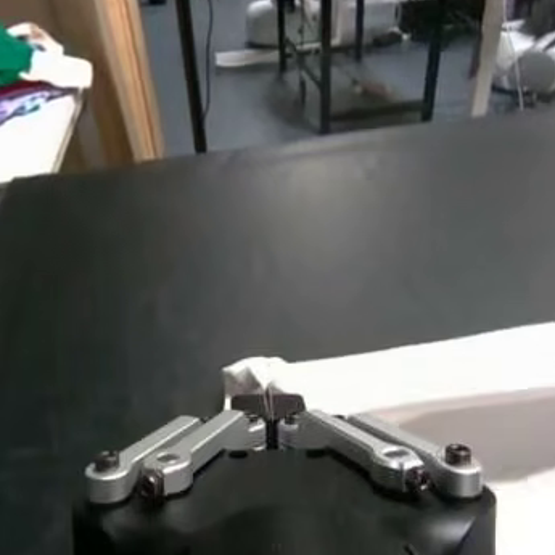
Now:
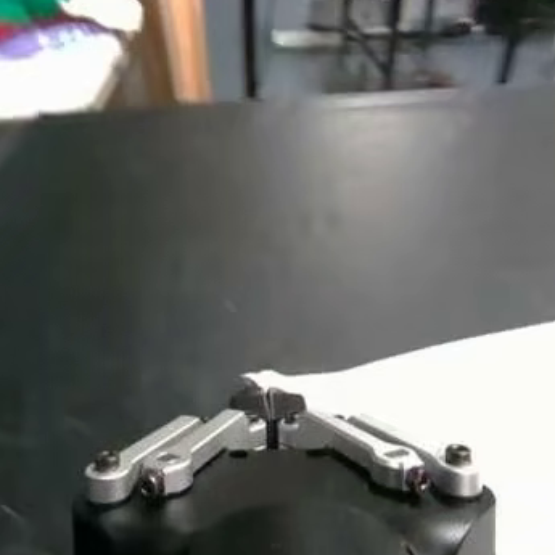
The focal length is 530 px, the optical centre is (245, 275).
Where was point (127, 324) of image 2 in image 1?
[121, 354]
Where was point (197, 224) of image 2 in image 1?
[164, 270]
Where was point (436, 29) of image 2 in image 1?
[367, 40]
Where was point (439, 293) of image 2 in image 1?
[348, 307]
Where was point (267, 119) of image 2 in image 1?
[212, 173]
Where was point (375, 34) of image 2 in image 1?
[310, 50]
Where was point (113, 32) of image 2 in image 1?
[68, 92]
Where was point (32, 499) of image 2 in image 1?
[72, 484]
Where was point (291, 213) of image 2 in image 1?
[237, 254]
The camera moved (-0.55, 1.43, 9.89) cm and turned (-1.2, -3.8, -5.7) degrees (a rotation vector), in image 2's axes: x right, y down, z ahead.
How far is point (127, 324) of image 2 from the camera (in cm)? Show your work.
Match in image 1: (121, 354)
Lens distortion: small
Without the rotation = (121, 354) rotated by (1.2, 3.8, 5.7) degrees = (151, 331)
Parallax in x = 151 − 127 = 24 px
Pixels from centre = 151 − 245 = -94 px
Depth = (focal length × move right − pixels from centre × move ahead) / parallax = (530 × (-0.55) − (-94) × 9.89) / 24 = (-291.5 − (-929.66)) / 24 = 638.16 / 24 = 26.6 cm
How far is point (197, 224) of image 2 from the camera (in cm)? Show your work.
Match in image 1: (164, 270)
Lens distortion: small
Without the rotation = (164, 270) rotated by (1.2, 3.8, 5.7) degrees = (201, 253)
Parallax in y = 253 − 224 = 29 px
Pixels from centre = 253 − 275 = -22 px
Depth = (focal length × move down − pixels from centre × move ahead) / parallax = (530 × 1.43 − (-22) × 9.89) / 29 = (757.9 − (-217.58)) / 29 = 975.48 / 29 = 33.6 cm
